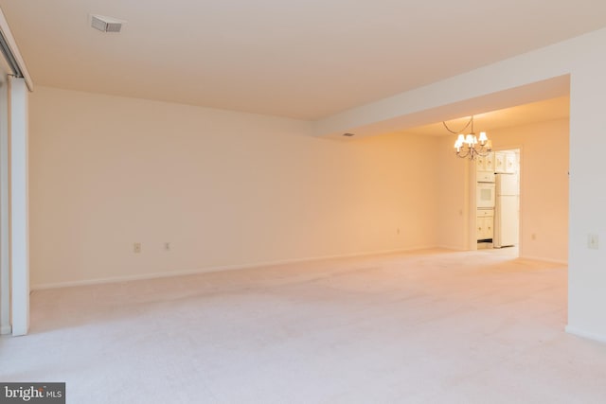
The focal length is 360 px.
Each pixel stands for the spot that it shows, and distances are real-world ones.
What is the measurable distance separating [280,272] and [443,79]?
3.28 meters

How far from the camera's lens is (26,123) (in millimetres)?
2896

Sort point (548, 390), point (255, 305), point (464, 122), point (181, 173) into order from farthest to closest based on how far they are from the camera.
point (464, 122) > point (181, 173) > point (255, 305) > point (548, 390)

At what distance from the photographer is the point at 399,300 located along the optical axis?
3.82 meters

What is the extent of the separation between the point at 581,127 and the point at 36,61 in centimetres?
490

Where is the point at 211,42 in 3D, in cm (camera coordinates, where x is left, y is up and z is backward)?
(77, 134, -303)

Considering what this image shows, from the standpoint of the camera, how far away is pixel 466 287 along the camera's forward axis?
14.3 ft

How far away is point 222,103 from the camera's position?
5.05 m

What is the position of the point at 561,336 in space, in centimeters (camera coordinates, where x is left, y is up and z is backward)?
(-204, -106, -286)

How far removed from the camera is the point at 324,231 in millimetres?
6363

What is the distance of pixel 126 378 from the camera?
221cm

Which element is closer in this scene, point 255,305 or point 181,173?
point 255,305

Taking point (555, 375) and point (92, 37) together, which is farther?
point (92, 37)

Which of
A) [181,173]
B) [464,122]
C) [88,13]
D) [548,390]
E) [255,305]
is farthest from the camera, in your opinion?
[464,122]

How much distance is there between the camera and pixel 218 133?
17.6ft

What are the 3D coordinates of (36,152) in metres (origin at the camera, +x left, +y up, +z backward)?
(3.15, 0.58, -4.29)

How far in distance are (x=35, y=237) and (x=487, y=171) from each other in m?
7.97

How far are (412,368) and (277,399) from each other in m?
0.91

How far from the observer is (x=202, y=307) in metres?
3.61

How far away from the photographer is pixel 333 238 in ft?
21.2

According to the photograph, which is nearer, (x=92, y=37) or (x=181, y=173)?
(x=92, y=37)

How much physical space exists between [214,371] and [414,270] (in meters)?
3.77

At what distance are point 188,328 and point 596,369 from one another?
2933mm
